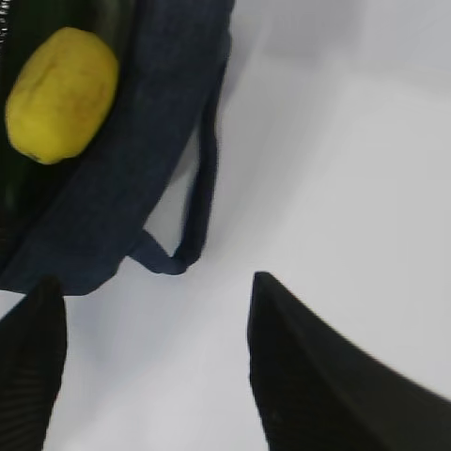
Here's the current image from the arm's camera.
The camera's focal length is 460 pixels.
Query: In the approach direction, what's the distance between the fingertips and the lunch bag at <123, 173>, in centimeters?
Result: 12
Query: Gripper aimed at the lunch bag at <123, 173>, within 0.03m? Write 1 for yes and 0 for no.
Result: 1
